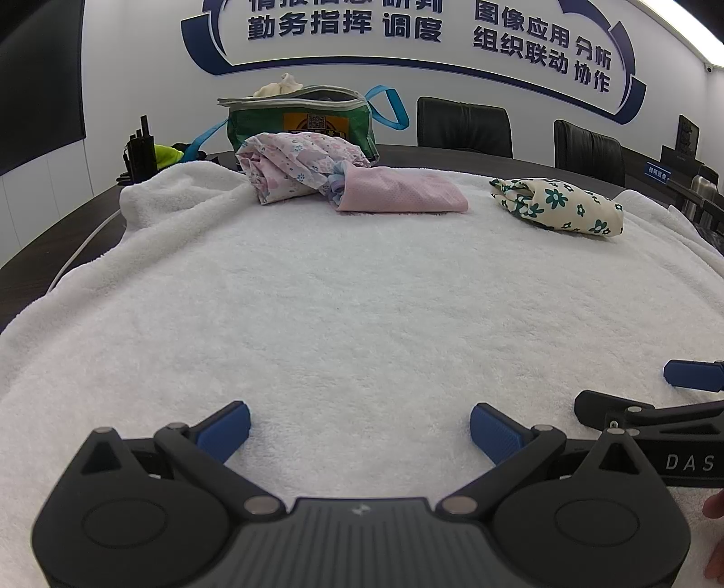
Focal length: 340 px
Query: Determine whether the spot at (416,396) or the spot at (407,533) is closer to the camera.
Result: The spot at (407,533)
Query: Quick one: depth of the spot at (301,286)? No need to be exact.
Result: Around 23 centimetres
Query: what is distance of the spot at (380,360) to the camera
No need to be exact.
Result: Around 18 centimetres
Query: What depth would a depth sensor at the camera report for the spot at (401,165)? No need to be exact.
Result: Around 59 centimetres
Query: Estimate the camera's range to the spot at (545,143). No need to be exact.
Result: Around 219 centimetres
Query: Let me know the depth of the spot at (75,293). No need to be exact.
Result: Around 20 centimetres
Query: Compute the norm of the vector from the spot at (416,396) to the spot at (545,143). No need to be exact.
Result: Around 296 centimetres
